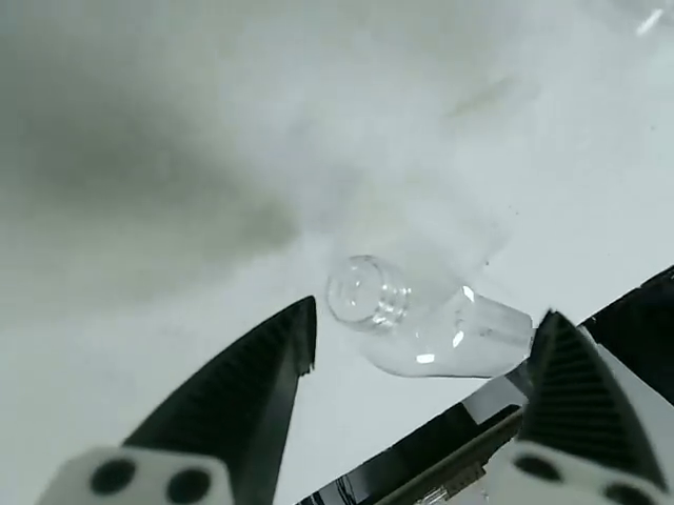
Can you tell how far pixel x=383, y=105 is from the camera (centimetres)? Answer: 12.2 cm.
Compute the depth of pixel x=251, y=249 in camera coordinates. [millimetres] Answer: 137 mm.
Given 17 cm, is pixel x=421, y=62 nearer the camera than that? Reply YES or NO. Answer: YES.
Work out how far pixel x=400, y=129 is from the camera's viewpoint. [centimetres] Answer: 13.2 cm.
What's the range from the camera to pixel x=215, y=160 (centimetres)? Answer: 10.8 cm.
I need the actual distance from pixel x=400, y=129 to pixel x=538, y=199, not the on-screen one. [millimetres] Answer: 110 mm.
